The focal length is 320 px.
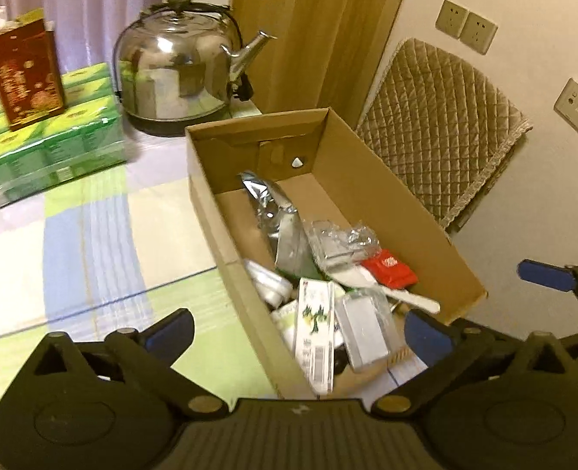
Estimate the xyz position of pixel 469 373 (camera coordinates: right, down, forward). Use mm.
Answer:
(46, 35, 68)

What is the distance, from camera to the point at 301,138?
43.8 centimetres

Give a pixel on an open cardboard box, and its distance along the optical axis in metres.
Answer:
(393, 201), 0.382 metres

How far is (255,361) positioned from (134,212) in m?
0.248

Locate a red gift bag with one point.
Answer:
(26,75)

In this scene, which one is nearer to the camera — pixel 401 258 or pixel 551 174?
pixel 401 258

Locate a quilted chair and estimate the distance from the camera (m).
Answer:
(436,131), 0.707 m

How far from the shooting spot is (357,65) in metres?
0.772

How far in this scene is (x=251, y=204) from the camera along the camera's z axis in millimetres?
430

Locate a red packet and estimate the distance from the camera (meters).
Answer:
[388,268], 0.360 meters

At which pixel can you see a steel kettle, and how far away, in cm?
[177, 71], 43.2 cm

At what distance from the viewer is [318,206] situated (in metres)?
0.462

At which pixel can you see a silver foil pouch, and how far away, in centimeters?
(280, 218), 36.9 centimeters

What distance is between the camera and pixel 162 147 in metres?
0.483

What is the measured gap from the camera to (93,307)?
1.006 feet

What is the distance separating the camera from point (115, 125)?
1.235 ft

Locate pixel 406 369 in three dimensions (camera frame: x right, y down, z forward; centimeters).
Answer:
(13.1, 15.2, 32.3)

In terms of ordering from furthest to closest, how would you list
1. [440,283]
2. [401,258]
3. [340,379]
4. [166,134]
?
[166,134], [401,258], [440,283], [340,379]

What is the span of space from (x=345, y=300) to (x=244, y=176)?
0.208 meters

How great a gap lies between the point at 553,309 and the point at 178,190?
0.866m

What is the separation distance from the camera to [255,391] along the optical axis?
29.2 cm

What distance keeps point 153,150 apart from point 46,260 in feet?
0.792

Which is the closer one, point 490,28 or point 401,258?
point 401,258
